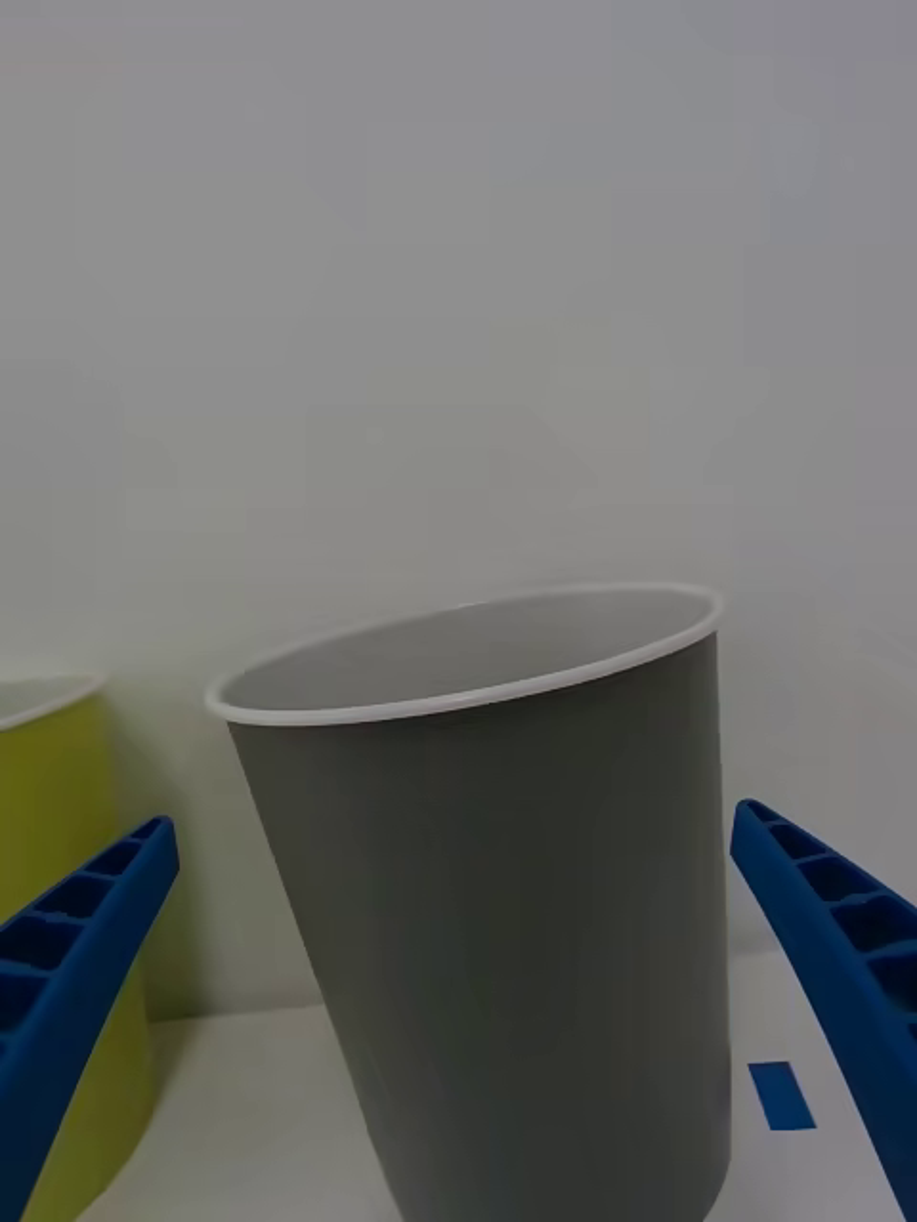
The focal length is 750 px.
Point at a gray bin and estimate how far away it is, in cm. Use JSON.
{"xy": [497, 879], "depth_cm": 23.4}
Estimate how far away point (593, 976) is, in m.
0.25
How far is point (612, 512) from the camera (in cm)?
40.3
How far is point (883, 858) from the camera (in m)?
0.43
